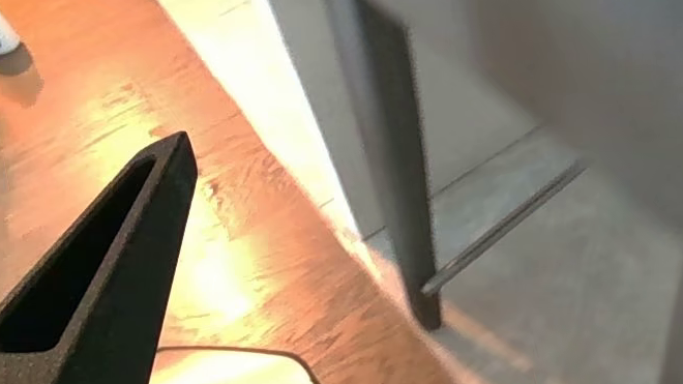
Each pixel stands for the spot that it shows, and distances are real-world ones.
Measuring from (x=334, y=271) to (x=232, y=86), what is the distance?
47.0 cm

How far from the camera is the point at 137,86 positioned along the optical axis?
128.6cm

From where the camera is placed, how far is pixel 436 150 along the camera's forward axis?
0.893 meters

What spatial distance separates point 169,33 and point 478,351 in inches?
36.93

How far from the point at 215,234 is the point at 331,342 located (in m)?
0.264

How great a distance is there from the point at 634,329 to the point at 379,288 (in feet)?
1.030

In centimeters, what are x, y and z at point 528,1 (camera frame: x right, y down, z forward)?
(7.3, -7.4, 25.2)

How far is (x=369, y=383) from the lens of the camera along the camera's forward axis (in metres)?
0.784

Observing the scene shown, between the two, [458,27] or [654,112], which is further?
[458,27]

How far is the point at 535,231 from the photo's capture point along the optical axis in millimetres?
861

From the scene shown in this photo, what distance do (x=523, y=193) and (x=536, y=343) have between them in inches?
8.89

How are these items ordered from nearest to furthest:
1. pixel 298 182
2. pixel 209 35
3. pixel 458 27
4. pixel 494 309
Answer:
pixel 458 27, pixel 494 309, pixel 298 182, pixel 209 35

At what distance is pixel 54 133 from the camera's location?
49.54 inches

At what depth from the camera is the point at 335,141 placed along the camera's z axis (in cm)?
79.1

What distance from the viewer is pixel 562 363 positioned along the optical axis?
73.7 centimetres

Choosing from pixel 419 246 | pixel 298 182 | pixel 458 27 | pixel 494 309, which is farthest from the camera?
pixel 298 182

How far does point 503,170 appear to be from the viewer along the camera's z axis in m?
0.936

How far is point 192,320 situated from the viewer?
0.909 m

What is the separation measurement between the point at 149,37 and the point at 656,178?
1286mm

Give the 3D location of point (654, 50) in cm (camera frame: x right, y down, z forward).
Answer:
(10.1, -4.6, 20.5)

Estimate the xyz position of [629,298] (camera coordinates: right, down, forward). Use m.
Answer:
(0.343, 0.127, 0.765)

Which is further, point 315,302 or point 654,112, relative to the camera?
point 315,302

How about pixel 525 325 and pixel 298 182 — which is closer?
pixel 525 325
